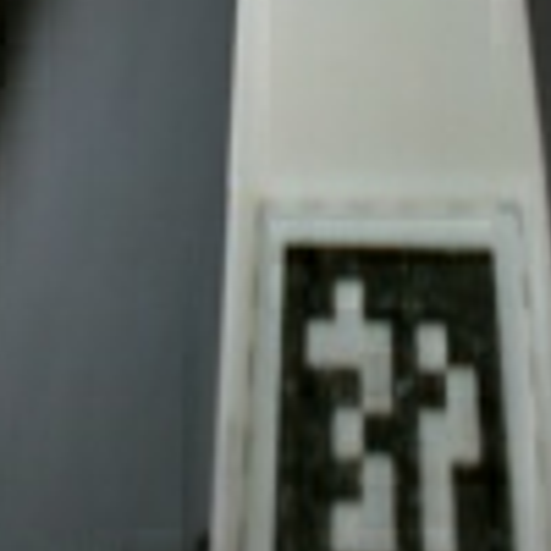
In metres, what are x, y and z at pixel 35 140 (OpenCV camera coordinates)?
(-0.055, -0.018, 0.204)

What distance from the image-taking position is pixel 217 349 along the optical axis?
20.8 centimetres

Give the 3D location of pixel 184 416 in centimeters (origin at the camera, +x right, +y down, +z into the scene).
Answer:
(-2.2, 1.9, 21.3)

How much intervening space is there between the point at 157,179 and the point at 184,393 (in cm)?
3.1

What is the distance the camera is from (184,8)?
193 millimetres

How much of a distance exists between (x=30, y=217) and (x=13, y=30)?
25mm

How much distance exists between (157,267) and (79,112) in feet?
0.09

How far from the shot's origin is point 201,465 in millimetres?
214

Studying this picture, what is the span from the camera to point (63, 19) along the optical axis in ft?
0.65

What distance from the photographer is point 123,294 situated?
0.21 meters

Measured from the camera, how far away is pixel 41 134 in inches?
8.02

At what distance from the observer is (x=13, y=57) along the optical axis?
0.20m

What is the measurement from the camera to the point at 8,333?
0.21 meters

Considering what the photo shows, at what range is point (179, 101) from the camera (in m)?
0.20

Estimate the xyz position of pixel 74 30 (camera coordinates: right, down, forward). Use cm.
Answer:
(-4.5, -3.1, 19.8)
